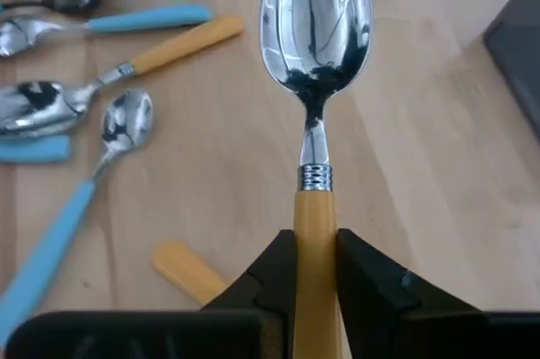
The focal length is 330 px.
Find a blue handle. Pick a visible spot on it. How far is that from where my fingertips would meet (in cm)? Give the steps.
Where the fingertips would meet: pixel (314, 242), depth ≈ 10.9 cm
Blue handle: pixel (18, 302), depth ≈ 16.1 cm
Ahead = object depth - fingertip depth = 16.1 - 10.9 = 5.2 cm
Right of the fingertips ≈ -13.9 cm
Down from the fingertips ≈ 3.9 cm
Straight-line distance = √(ahead² + right² + down²) = √(5.2² + (-13.9)² + 3.9²) = 15.3 cm
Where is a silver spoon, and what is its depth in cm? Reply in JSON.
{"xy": [128, 117], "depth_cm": 20.7}
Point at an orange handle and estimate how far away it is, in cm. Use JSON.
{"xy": [223, 27], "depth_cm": 25.6}
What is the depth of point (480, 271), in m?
0.24
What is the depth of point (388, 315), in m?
0.06
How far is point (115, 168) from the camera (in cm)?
20.4
